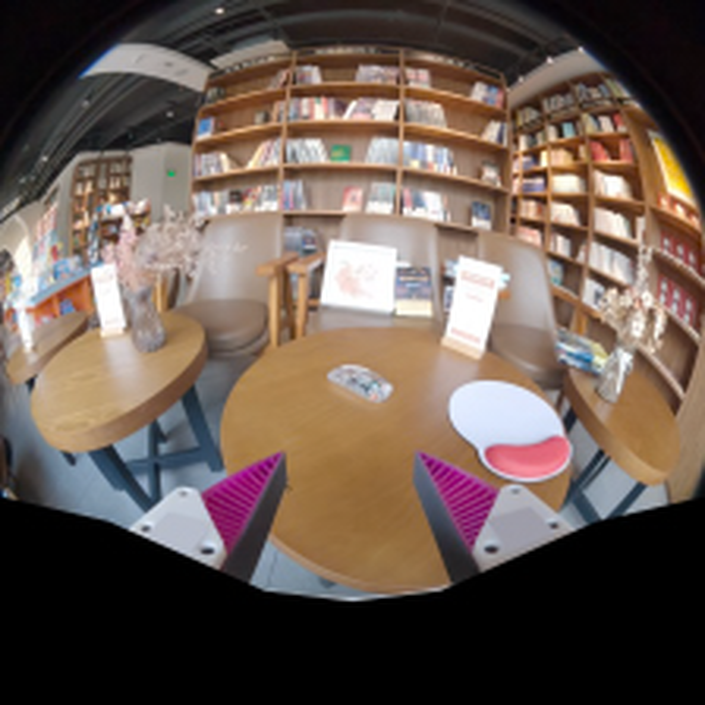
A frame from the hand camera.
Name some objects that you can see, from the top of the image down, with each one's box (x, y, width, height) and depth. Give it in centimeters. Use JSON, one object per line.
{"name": "green book", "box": [330, 145, 19, 16], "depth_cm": 179.2}
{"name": "brown leather chair", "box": [176, 211, 120, 145], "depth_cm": 121.2}
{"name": "brown leather chair", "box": [286, 214, 158, 123], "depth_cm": 116.7}
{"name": "brown leather chair", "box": [478, 230, 85, 160], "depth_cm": 108.2}
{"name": "white framed picture", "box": [321, 239, 76, 76], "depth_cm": 114.6}
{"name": "white sign stand", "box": [441, 255, 59, 104], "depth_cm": 60.7}
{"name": "dark book", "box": [393, 268, 41, 50], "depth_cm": 111.8}
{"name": "glass vase", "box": [126, 286, 41, 66], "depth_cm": 51.6}
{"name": "round wooden side table", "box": [220, 327, 324, 268], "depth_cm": 27.8}
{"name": "white and red mouse pad", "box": [450, 381, 123, 101], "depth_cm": 38.0}

